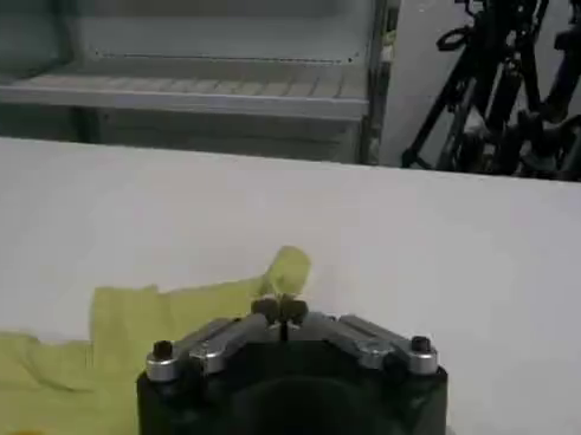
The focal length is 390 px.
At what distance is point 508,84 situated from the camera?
741 mm

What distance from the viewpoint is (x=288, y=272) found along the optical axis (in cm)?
23.9

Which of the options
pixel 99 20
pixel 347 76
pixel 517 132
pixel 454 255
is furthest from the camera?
pixel 99 20

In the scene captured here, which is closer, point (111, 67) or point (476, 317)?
point (476, 317)

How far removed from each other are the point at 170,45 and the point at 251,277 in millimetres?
1126

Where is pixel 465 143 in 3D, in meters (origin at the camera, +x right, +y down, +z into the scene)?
(0.381, -0.160, 0.875)

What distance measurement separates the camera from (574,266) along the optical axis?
253mm

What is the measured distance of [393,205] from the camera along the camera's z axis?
1.044ft

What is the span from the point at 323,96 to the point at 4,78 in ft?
2.696

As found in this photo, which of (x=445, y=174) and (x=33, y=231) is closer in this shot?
(x=33, y=231)

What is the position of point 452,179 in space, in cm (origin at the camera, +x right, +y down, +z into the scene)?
(14.6, -3.4, 36.1)

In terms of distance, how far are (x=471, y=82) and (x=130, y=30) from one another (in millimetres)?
957

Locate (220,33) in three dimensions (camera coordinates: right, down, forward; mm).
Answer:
(-201, -527, 1122)

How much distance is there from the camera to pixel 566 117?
34.36 inches

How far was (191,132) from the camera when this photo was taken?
4.060 ft

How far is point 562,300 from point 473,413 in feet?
0.339

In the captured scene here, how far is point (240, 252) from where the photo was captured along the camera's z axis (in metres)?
0.261

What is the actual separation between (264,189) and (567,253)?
22.3cm

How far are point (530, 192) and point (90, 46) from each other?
1299 millimetres

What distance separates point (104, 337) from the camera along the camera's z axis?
0.641ft

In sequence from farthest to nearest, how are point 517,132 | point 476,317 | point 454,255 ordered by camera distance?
point 517,132 > point 454,255 > point 476,317

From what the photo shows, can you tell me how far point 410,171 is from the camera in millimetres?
372
